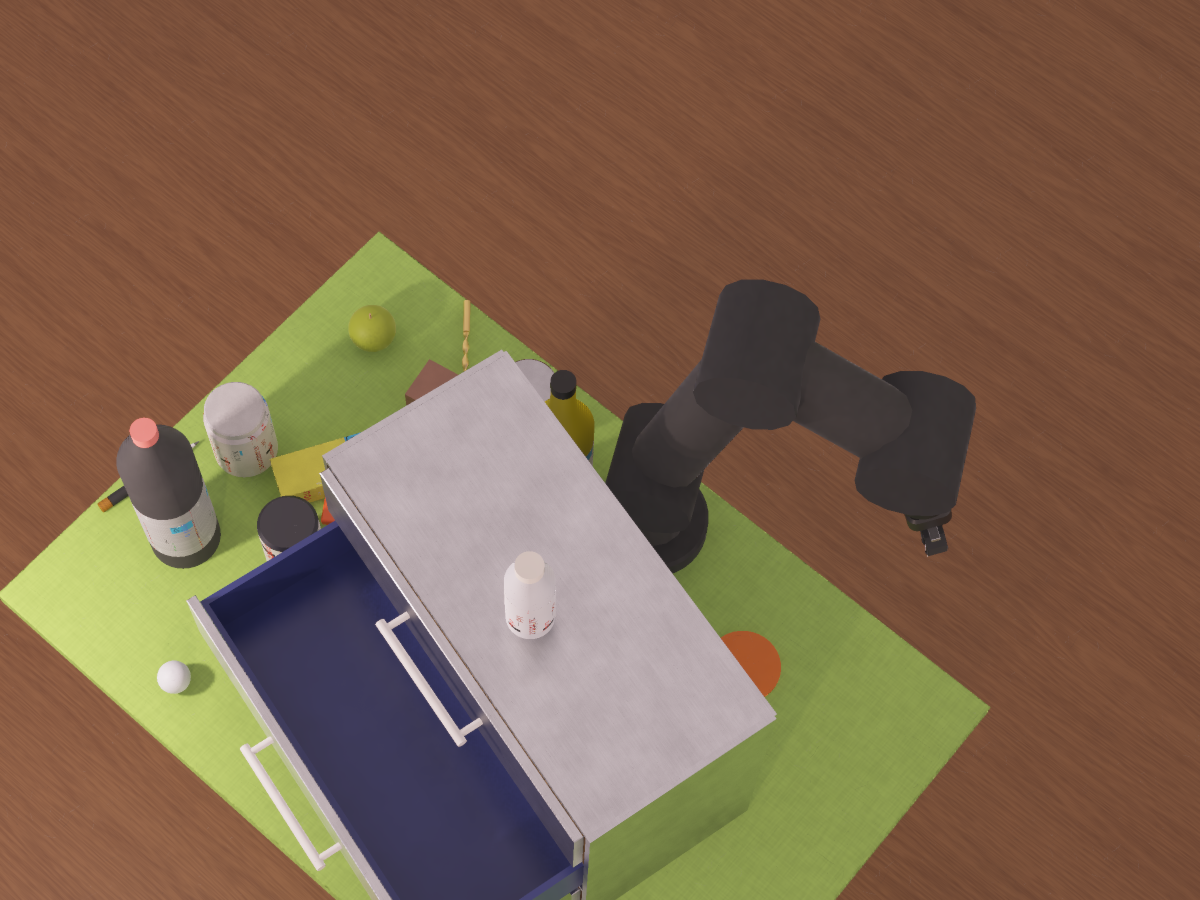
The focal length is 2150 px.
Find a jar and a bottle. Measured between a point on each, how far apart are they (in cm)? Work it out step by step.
Jar: pixel (240, 429), depth ≈ 261.8 cm
Bottle: pixel (168, 494), depth ≈ 247.2 cm
Offset across the image ≈ 9.6 cm
Depth offset = 261.8 − 247.2 = 14.6 cm
Straight-line distance = √(offset across the image² + depth offset²) = √(9.6² + 14.6²) = 17.5 cm
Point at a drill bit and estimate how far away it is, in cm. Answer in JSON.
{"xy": [466, 333], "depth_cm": 281.1}
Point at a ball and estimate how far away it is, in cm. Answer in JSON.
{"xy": [173, 677], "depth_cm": 257.2}
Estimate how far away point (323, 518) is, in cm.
269.0
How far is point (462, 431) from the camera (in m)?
2.366
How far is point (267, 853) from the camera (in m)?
3.414
